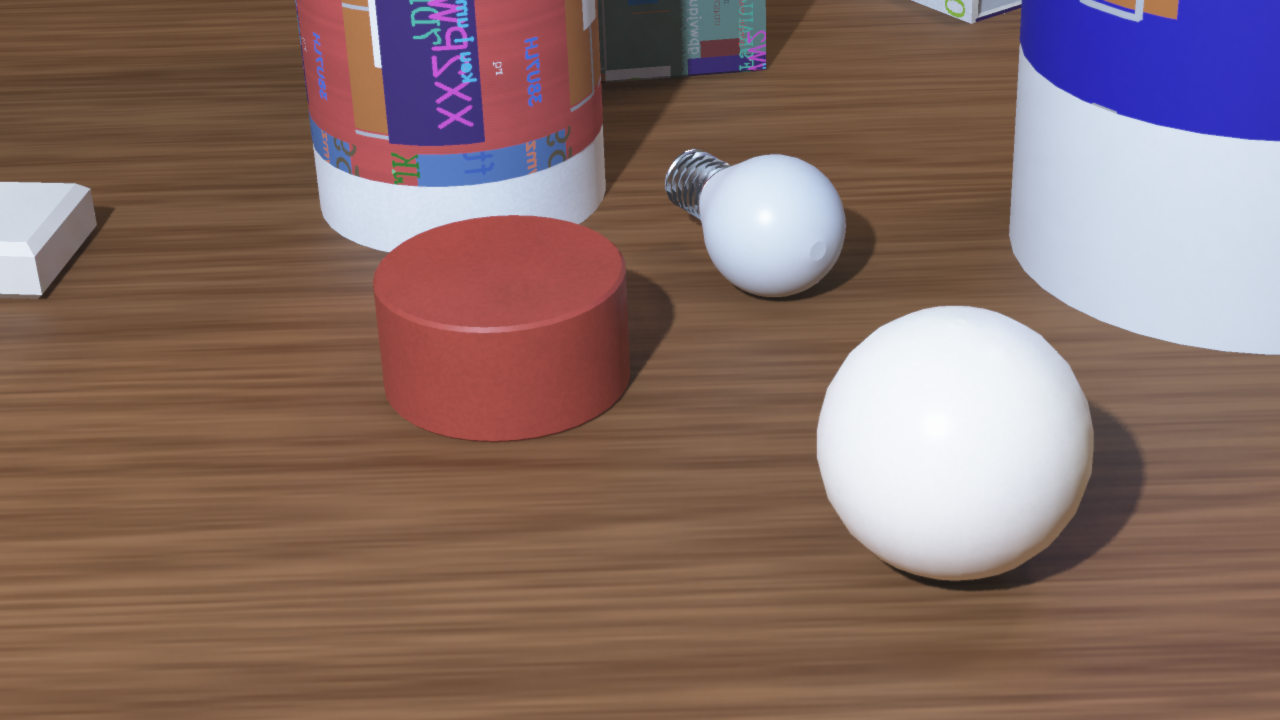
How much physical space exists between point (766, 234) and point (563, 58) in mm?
58

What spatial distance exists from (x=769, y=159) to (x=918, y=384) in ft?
0.33

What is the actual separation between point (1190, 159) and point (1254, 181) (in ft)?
0.04

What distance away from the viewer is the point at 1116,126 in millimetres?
364

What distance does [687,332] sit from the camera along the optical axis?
0.38 m

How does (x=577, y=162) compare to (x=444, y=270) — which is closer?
(x=444, y=270)

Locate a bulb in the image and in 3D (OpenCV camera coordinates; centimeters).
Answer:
[762,218], at (2.2, -2.5, 37.8)

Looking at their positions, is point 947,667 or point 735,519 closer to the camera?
point 947,667

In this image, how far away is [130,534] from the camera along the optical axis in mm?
333

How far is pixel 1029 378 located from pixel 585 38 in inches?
5.79

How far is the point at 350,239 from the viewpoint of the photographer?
1.383 feet

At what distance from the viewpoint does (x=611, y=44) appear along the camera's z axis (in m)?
0.48

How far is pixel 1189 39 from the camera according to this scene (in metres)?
0.35

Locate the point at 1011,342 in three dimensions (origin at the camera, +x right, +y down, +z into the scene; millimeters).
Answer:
(52, -2, 298)

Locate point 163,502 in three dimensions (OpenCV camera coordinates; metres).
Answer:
(-0.076, 0.023, 0.341)

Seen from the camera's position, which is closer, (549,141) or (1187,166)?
(1187,166)

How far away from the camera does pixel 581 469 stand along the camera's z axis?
13.58 inches

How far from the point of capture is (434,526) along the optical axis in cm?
33.2
